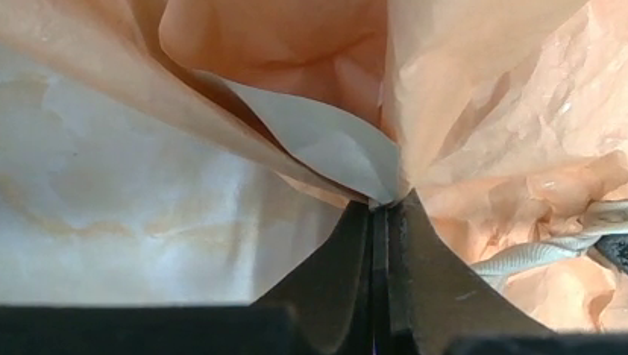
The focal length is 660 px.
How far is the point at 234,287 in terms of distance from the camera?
0.613 feet

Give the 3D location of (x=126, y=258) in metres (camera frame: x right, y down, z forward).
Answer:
(-0.046, 0.020, 0.171)

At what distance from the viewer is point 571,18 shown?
0.124 metres

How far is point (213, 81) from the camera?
15.2 centimetres

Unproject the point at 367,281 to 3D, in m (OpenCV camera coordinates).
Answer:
(0.008, 0.014, 0.093)

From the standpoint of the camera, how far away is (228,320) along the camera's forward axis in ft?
0.116

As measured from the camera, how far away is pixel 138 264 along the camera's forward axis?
0.173 metres

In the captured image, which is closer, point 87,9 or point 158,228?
point 87,9

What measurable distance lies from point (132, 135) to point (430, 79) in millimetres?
76

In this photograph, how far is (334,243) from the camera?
10.8 cm

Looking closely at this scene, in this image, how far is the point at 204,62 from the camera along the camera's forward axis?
0.500ft

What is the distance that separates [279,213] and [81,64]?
66 millimetres

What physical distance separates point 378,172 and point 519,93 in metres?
0.034

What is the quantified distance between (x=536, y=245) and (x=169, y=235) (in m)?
0.094

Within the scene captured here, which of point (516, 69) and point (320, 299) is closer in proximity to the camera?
point (320, 299)

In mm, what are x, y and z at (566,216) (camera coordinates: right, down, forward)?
(65, 10, 163)

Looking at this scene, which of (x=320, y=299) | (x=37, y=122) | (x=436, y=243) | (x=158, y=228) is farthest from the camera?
(x=158, y=228)

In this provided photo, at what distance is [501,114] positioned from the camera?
0.135m

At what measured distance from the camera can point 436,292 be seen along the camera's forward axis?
0.284 ft

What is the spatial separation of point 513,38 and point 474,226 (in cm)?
5.4

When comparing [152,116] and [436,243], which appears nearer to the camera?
[436,243]

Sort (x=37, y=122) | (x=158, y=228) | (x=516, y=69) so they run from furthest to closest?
(x=158, y=228) > (x=37, y=122) > (x=516, y=69)

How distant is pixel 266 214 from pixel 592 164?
0.086 meters
